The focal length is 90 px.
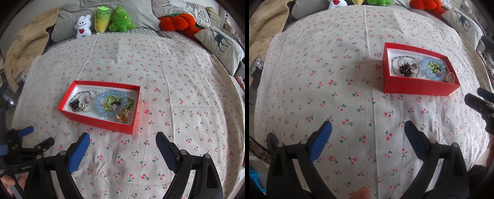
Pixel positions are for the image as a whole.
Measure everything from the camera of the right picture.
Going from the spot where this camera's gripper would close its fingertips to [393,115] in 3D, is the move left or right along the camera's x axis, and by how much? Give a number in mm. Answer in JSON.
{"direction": "right", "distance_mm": 49}

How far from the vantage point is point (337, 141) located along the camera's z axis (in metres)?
0.145

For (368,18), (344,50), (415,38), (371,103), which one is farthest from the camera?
(368,18)

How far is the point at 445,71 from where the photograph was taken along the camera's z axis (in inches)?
6.26

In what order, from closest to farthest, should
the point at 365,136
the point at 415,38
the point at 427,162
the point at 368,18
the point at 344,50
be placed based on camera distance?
the point at 427,162
the point at 365,136
the point at 344,50
the point at 415,38
the point at 368,18

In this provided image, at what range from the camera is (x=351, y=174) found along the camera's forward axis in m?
0.119

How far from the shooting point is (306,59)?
213 millimetres

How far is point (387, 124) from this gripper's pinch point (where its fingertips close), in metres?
0.048

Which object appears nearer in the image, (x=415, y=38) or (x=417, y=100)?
(x=417, y=100)

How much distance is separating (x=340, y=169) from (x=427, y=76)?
0.240 meters

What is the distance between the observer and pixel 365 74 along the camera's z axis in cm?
19.3

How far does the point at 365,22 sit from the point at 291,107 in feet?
1.168

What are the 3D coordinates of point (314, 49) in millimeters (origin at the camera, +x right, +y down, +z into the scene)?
(-157, -139, 223)

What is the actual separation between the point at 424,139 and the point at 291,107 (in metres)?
0.246

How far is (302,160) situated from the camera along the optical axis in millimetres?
43

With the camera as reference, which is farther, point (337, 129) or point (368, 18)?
point (368, 18)

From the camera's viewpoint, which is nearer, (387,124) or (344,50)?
(387,124)

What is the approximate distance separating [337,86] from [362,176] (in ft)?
0.578

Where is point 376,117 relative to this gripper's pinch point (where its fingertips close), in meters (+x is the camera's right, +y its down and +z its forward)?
(0.017, 0.002, 0.032)

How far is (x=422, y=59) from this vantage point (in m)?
0.174

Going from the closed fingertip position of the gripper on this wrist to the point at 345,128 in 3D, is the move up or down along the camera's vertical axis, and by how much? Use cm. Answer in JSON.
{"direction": "down", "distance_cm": 2.1}

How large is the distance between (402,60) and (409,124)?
0.436ft

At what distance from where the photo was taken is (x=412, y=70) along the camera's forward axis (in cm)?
16.5

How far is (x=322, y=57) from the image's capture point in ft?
0.695

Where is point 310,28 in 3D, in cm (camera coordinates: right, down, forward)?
(-23.5, -28.3, 25.8)

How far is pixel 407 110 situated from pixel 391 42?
19.6cm

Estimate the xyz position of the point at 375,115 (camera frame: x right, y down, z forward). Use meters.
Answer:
(0.015, 0.034, 0.164)
